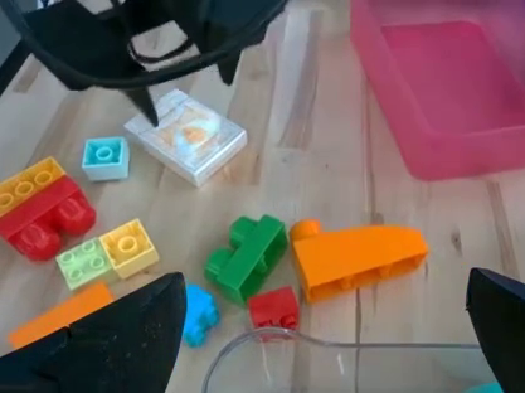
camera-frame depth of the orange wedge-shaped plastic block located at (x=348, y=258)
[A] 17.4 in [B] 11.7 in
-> B
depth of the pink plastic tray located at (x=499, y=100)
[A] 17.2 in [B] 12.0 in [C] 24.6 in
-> A
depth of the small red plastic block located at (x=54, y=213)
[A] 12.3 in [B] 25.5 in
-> A
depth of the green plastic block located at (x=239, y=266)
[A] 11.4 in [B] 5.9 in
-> A
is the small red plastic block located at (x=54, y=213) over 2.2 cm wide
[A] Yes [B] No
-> A
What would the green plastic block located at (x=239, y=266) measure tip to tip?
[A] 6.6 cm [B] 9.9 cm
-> A
